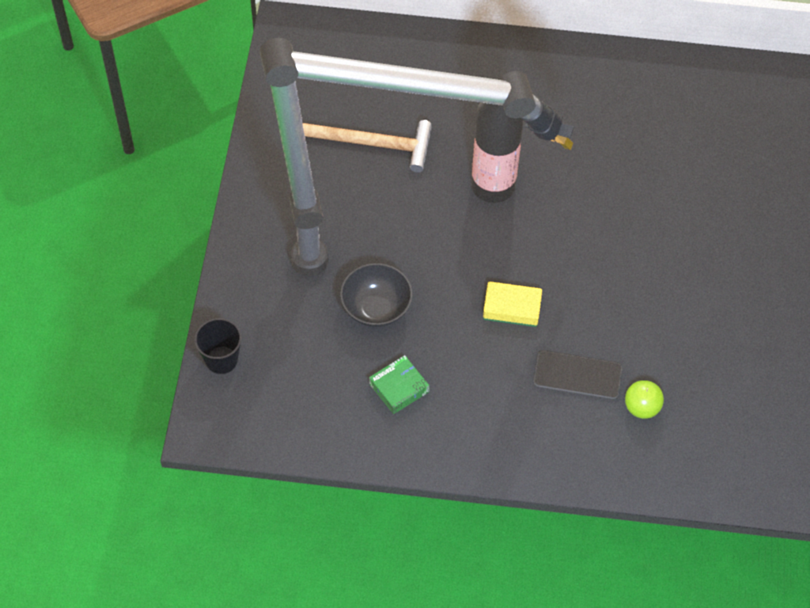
- Point (77, 235) closer than the hammer near (379, 140)? Answer yes or no.
- No
- Tell me which of point (184, 321) and the bowl near (376, 294) is more distant from the lens.
- Point (184, 321)
- Checking: how far is the sponge near (512, 304) from my camera right now?
- Around 3.06m
